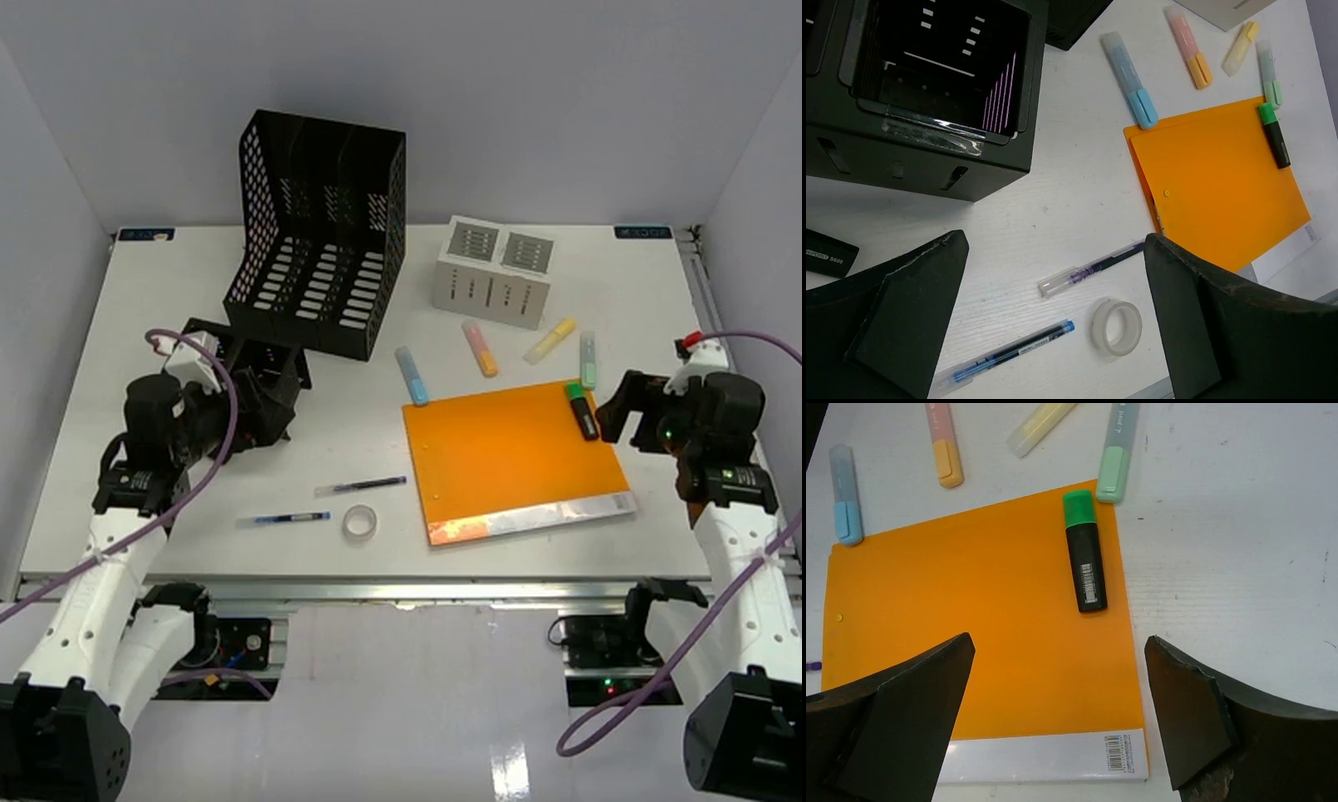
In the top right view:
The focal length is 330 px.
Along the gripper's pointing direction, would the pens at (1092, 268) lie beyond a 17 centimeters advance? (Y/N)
N.
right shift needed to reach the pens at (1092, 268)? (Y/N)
Y.
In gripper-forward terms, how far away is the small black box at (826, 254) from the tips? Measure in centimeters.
3.1 centimeters.
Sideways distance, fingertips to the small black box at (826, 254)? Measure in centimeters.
Left: 16.0 centimeters.
